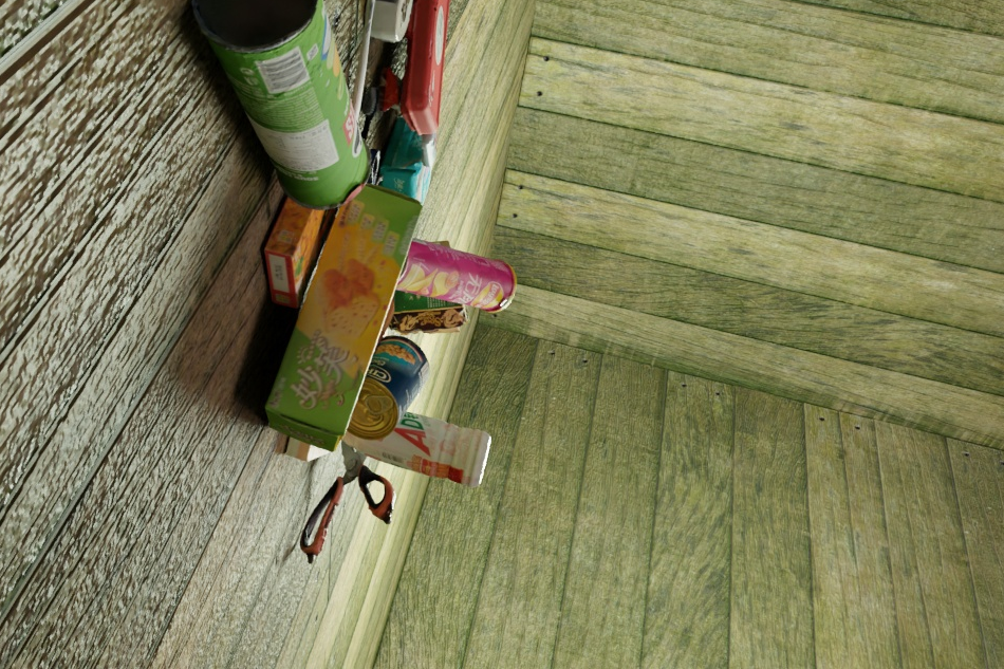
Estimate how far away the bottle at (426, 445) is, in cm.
114.8
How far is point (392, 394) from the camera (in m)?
1.021
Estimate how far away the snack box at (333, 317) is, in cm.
85.2
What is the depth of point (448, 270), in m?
1.194
